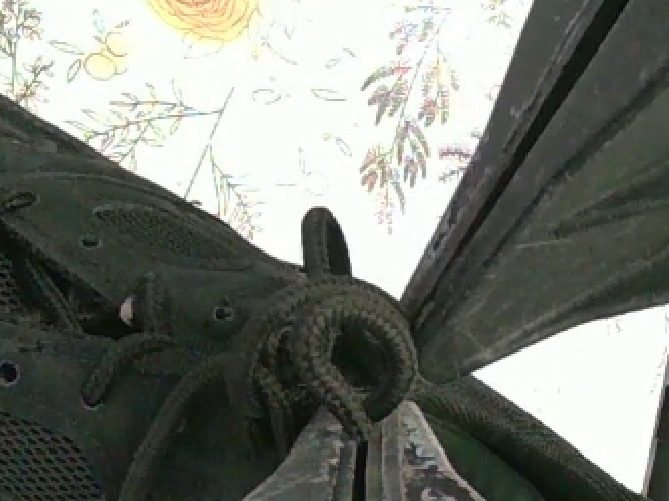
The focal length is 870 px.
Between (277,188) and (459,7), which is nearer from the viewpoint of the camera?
(277,188)

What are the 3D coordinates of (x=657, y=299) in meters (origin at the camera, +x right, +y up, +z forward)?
(0.058, -0.009, 0.152)

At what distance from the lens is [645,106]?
119 mm

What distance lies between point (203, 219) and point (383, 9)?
0.166 m

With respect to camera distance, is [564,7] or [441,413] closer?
[564,7]

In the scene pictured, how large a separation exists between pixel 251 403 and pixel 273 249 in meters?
0.141

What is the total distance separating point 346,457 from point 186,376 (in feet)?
0.164

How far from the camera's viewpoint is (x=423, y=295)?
0.478 ft

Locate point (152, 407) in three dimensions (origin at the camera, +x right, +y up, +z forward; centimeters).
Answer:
(-3.1, -2.7, 14.9)

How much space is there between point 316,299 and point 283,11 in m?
0.199

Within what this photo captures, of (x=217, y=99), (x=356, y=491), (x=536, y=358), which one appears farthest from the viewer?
(x=536, y=358)

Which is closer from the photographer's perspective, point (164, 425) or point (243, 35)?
point (164, 425)

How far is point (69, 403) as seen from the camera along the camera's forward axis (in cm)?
15.0

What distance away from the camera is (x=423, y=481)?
0.322 feet

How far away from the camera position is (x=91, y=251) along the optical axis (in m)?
0.168

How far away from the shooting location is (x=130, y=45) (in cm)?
27.9

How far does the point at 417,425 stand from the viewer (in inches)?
4.86

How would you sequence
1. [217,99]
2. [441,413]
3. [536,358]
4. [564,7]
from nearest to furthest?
[564,7] < [441,413] < [217,99] < [536,358]

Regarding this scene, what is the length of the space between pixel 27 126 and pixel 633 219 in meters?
0.128

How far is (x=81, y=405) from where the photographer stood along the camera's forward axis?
0.493 ft

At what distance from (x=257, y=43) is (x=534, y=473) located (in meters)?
0.177

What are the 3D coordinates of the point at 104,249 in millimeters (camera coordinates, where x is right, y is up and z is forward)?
(-44, 0, 169)

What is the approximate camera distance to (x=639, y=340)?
1.147ft
